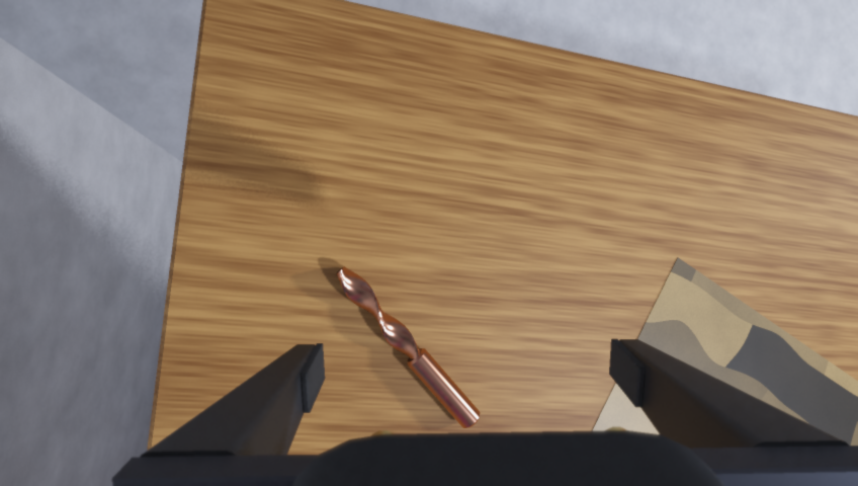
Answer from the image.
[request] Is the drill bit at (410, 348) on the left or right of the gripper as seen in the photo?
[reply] left
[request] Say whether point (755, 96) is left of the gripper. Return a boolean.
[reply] False
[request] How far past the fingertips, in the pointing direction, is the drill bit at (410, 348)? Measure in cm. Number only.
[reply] 7.2
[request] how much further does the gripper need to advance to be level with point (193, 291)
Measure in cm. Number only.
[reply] 6.6
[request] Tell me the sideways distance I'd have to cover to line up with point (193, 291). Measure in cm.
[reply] left 10.5
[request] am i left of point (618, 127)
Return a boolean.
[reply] True
